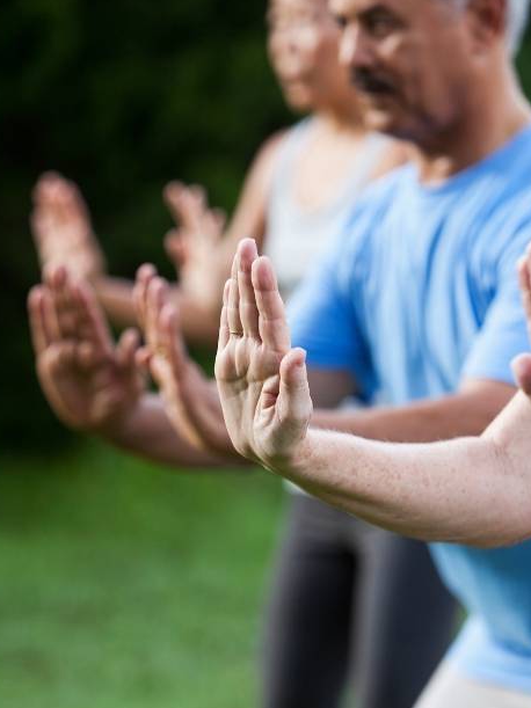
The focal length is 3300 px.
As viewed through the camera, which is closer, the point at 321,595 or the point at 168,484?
the point at 321,595

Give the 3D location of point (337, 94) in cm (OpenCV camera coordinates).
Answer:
(16, -56, 712)

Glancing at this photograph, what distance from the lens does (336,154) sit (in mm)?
7111

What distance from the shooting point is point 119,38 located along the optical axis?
14.7 m

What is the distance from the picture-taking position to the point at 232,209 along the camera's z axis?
14.8 meters

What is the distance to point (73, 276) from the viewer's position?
4951mm

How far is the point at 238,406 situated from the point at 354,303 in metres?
1.70

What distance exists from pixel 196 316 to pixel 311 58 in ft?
1.99

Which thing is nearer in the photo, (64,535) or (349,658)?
(349,658)

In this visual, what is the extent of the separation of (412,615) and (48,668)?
4.48 m

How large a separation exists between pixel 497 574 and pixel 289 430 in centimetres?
134

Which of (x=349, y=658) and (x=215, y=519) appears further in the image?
(x=215, y=519)

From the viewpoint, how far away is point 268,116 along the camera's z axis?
51.1 ft

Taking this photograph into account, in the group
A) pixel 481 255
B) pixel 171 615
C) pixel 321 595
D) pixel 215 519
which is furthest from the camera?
pixel 215 519

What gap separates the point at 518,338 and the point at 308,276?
46.3 inches

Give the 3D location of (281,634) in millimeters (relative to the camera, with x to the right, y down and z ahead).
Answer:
(30, 533, 6264)

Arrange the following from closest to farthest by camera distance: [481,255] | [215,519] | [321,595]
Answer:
1. [481,255]
2. [321,595]
3. [215,519]

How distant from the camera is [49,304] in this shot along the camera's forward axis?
16.3 ft

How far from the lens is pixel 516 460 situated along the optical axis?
3.39 meters

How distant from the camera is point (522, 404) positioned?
11.3 feet

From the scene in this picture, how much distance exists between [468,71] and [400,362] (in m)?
0.43

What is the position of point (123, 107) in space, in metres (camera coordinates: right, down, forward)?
(-0.63, -1.10, 14.73)

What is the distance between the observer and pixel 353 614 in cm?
639
